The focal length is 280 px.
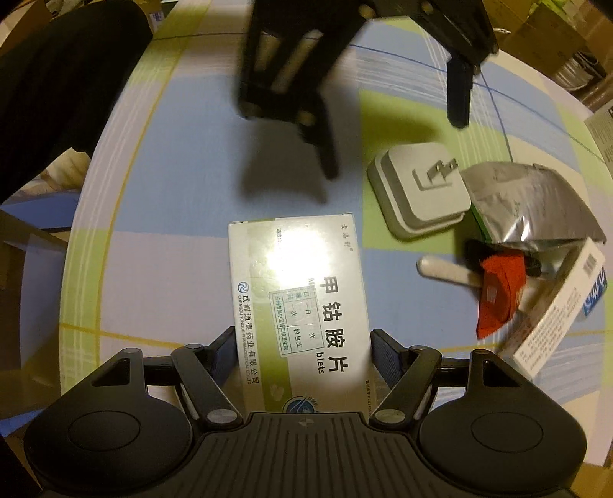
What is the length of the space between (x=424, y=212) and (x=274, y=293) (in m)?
0.095

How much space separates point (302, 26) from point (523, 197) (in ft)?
0.541

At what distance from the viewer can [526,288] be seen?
177 mm

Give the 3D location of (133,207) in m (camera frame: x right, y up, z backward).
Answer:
(-0.105, 0.035, -0.150)

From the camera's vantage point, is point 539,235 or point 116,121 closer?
point 539,235

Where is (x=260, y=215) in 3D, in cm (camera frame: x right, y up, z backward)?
(-2.5, 2.8, -16.1)

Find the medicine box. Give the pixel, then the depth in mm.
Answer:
(299, 303), 118 mm

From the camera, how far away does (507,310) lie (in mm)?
150

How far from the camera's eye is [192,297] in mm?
146

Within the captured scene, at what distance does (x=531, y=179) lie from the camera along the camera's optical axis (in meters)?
0.148

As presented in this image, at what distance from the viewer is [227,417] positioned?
0.056m

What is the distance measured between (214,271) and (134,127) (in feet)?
0.408

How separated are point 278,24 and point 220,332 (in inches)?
5.83

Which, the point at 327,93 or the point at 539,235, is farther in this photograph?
the point at 327,93

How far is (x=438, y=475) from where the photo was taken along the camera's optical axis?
0.037m

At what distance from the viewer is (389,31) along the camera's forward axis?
223 millimetres

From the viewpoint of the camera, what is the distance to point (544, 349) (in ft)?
0.421
